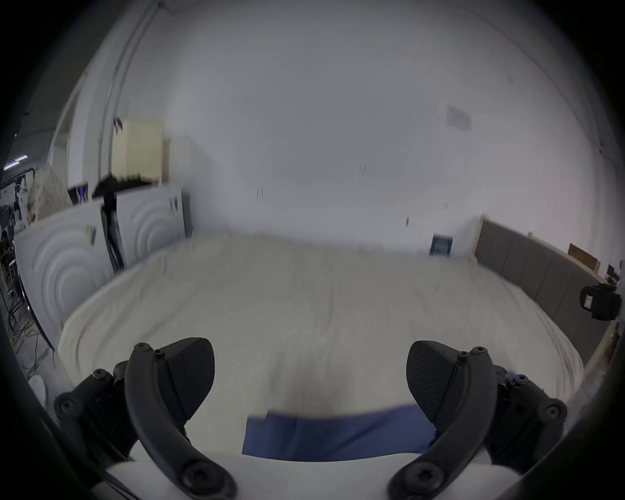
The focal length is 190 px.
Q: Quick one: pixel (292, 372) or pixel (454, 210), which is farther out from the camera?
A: Pixel (454, 210).
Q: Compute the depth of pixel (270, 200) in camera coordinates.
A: 46.0 inches.
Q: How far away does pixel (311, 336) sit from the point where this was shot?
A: 16.8 inches.
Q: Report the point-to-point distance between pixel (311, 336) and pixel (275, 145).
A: 43.0 inches.
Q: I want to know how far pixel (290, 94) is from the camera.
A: 35.1 inches.
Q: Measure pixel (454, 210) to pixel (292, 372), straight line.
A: 53.3 inches.
